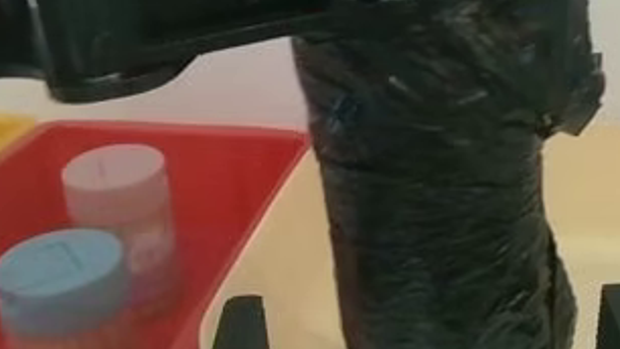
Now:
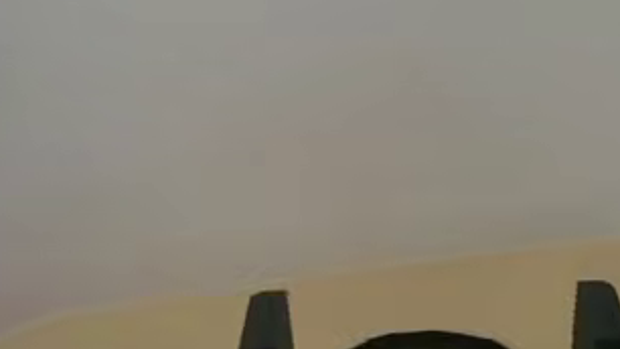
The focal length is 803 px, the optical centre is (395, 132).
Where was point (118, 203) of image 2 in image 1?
hidden
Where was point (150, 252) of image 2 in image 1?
hidden
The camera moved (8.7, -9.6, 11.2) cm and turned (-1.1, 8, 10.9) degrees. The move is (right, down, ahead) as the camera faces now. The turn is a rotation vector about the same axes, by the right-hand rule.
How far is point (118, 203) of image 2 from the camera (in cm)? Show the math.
Same point in image 1: hidden, so can't triangulate
Depth ≈ 39.4 cm
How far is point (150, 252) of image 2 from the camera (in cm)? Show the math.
Same point in image 1: hidden, so can't triangulate
Depth ≈ 40.6 cm
